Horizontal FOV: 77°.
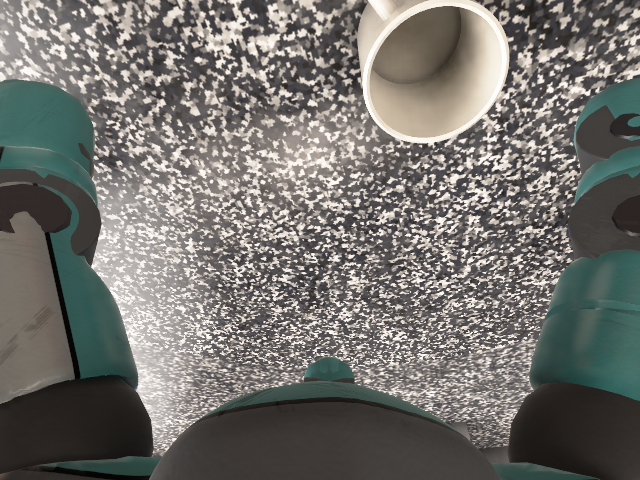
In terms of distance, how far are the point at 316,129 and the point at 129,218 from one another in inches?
9.13

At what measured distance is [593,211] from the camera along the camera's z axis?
0.071 m

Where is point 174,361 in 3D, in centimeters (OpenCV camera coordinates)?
(-23.3, 19.5, 63.9)

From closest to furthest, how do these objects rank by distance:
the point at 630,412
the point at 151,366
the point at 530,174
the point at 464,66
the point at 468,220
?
the point at 630,412, the point at 464,66, the point at 530,174, the point at 468,220, the point at 151,366

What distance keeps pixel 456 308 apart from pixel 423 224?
165mm

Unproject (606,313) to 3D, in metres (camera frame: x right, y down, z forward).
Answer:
(0.042, 0.011, 0.058)

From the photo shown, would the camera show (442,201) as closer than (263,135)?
No

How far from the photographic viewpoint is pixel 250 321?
1.852 ft

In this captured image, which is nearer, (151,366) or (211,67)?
(211,67)

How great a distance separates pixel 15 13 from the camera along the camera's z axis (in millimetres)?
302

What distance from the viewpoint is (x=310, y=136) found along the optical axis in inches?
14.54

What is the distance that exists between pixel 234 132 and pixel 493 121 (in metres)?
0.234

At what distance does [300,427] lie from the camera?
1.19 inches

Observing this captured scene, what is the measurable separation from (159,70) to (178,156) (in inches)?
3.19

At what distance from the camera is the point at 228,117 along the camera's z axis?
35.7cm

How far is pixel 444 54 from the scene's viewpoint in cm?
31.4

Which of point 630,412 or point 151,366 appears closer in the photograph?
point 630,412

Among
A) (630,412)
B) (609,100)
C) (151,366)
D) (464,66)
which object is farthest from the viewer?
(151,366)

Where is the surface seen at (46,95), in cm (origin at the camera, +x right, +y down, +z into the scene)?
(-6.1, -3.2, 8.9)

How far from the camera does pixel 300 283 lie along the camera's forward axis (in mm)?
509

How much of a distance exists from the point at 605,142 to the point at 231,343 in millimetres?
583

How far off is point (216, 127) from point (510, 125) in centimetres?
26.6

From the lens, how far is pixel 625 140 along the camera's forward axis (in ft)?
0.259
